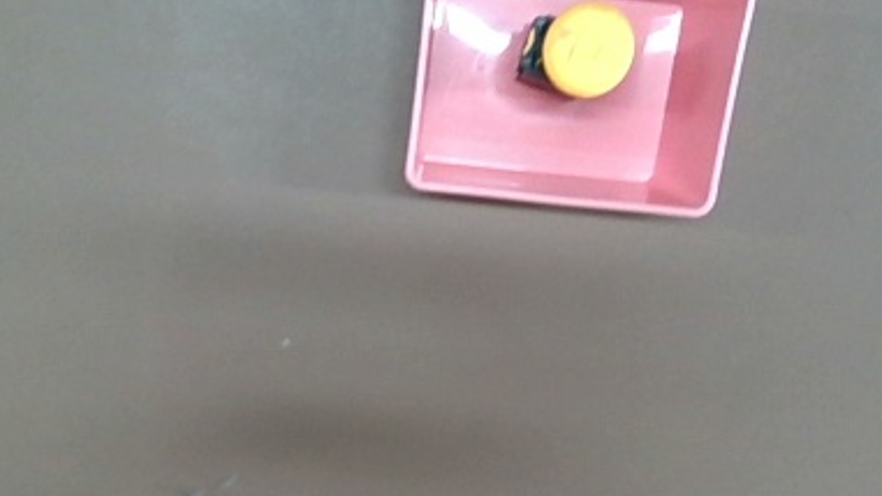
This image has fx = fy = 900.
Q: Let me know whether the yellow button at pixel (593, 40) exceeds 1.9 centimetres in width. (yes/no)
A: yes
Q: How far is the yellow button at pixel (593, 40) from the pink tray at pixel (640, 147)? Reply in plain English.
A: Roughly 10.5 centimetres.
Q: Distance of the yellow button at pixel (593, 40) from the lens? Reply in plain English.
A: About 38.5 centimetres from the camera.
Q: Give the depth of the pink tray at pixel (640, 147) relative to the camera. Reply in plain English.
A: The depth is 47.4 centimetres.
